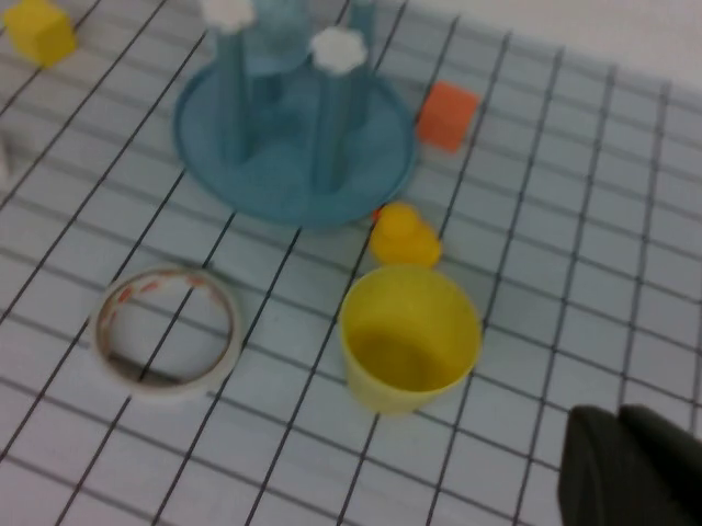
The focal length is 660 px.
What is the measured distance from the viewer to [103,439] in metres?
0.401

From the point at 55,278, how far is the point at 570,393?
35.4 centimetres

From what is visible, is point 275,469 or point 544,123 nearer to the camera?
point 275,469

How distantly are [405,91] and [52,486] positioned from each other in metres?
0.399

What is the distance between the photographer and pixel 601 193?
0.536 metres

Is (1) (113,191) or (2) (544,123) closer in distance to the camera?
(1) (113,191)

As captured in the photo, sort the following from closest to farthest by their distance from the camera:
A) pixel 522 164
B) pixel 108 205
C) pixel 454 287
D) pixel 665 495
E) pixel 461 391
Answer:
pixel 665 495 < pixel 454 287 < pixel 461 391 < pixel 108 205 < pixel 522 164

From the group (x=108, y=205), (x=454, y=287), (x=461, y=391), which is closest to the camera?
(x=454, y=287)

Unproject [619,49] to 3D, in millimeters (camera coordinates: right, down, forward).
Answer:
(249, -200, 603)

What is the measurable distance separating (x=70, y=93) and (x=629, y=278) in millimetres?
452

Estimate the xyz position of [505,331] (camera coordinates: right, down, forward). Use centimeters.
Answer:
(11.4, 4.2, 46.6)

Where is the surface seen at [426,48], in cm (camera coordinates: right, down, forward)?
(7.4, -20.0, 59.6)

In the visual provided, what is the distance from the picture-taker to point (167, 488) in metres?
0.393

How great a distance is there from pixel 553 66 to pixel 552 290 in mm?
234

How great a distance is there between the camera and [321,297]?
464 millimetres

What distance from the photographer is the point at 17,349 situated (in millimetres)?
422

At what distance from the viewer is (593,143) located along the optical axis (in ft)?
1.844

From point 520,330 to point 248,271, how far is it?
0.196 metres

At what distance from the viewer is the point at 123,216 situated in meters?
0.477

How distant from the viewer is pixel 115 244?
0.465 metres

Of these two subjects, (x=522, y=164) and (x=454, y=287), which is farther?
(x=522, y=164)

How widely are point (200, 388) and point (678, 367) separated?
0.327m

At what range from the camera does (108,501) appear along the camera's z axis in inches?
15.20
